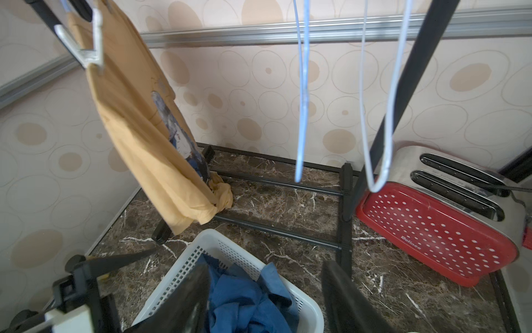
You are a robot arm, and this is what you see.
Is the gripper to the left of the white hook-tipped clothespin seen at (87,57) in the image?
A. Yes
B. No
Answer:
B
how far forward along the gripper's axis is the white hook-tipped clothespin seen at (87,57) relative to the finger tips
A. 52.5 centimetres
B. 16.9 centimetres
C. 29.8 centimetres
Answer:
B
